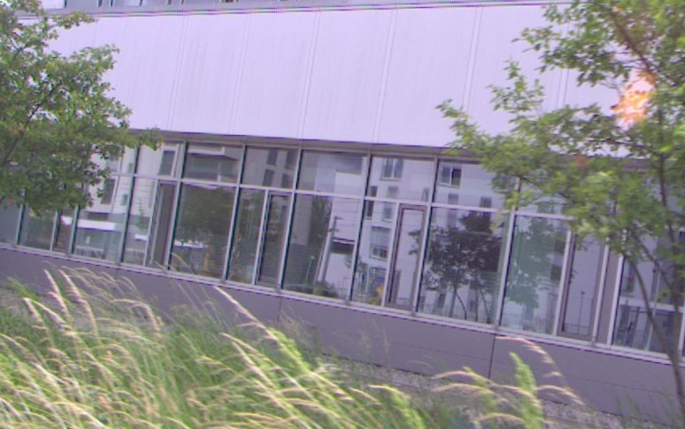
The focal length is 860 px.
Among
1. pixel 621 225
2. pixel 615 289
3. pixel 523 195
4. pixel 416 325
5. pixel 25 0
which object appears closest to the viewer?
pixel 621 225

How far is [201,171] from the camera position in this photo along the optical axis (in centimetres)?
1932

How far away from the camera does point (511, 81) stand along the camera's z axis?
20.2 ft

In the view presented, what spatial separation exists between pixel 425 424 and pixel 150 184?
14.8 meters

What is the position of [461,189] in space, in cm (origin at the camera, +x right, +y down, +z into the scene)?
(210, -43, 1526)

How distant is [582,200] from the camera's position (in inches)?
198

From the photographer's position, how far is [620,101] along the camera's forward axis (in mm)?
5253

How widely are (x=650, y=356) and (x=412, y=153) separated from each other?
17.5 feet

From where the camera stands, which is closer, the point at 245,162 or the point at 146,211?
the point at 245,162

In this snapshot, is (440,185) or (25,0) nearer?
(25,0)

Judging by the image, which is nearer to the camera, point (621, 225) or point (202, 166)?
point (621, 225)

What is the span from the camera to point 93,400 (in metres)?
5.74

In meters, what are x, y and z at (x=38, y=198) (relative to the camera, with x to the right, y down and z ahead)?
(-3.34, -0.14, 10.70)

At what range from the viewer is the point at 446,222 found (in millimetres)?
17492

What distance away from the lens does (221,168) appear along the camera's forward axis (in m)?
19.1

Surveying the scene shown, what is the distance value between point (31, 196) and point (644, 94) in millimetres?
7515

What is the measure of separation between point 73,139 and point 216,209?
14303 mm

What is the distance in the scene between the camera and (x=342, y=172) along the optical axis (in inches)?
674

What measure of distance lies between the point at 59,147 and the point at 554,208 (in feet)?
24.4

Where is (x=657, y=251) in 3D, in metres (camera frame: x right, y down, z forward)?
(1.91, 0.20, 5.04)

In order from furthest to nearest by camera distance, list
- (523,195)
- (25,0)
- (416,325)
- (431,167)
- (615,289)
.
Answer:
1. (431,167)
2. (416,325)
3. (615,289)
4. (25,0)
5. (523,195)

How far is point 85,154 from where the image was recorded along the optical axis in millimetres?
10957

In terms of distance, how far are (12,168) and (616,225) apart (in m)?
7.82
